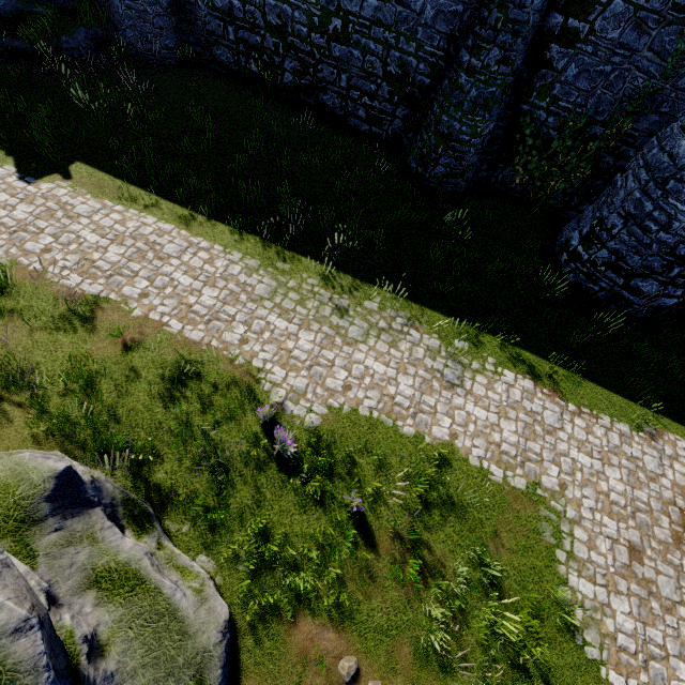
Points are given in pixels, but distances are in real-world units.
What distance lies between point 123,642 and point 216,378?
4544 millimetres

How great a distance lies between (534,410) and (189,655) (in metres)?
8.67

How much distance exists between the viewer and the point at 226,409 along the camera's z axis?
293 inches

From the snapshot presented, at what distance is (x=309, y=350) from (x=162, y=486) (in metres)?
4.21

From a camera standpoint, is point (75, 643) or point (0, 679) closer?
point (0, 679)

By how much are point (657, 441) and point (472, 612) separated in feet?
23.3

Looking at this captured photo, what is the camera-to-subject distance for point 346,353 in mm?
8805

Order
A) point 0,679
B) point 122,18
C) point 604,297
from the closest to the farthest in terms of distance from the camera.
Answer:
point 0,679 < point 604,297 < point 122,18

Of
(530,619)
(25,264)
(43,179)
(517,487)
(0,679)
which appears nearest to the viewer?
(0,679)

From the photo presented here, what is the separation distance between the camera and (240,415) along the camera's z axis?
7426 millimetres

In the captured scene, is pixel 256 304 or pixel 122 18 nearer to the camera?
pixel 256 304

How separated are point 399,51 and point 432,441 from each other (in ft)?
44.2

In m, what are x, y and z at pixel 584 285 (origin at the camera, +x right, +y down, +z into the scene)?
(8.59, -2.03, 12.13)

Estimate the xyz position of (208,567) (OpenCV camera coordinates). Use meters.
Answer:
(-2.35, 3.94, 5.98)

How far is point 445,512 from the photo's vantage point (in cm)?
722

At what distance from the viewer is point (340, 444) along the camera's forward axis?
7.53 metres

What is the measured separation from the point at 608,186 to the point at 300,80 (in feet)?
41.3

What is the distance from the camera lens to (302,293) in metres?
9.52

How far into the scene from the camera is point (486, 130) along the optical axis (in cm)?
1205

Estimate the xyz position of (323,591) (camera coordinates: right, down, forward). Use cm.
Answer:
(-34, 446, 613)

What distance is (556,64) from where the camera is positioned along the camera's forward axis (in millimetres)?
11070

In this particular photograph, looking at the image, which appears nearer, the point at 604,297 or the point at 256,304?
the point at 256,304

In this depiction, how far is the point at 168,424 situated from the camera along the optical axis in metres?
7.02
